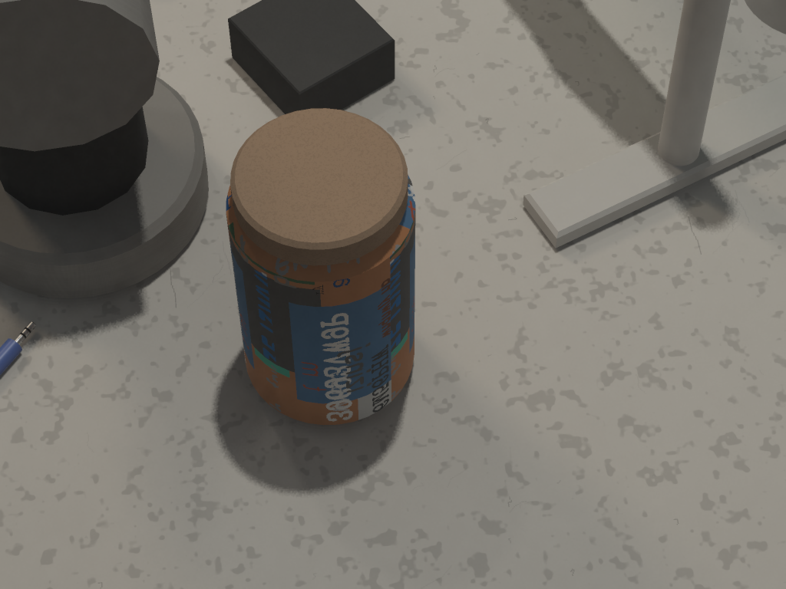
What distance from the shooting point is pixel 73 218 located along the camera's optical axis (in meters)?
0.897

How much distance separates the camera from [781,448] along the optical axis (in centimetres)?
86.7

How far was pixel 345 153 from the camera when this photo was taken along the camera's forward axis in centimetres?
78.3

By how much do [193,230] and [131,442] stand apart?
11.5 cm

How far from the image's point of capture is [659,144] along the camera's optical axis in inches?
37.06

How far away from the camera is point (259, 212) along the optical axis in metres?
0.767

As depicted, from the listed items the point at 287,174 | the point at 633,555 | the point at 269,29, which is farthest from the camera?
the point at 269,29

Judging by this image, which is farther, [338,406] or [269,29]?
[269,29]

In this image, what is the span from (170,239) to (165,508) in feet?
0.439

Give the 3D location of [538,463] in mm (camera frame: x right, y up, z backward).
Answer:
(65, -76, -863)

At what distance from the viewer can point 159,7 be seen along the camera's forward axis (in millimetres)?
1017

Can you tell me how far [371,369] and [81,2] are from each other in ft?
0.663

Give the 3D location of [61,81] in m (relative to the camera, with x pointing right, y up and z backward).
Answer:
(-0.138, 0.088, -0.798)

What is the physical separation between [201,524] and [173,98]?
218 mm

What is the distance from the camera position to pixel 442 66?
3.259 ft

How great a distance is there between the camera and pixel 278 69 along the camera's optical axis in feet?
3.123

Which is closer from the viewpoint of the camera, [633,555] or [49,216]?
[633,555]

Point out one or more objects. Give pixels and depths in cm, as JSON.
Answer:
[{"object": "box", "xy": [312, 52], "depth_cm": 95.8}]
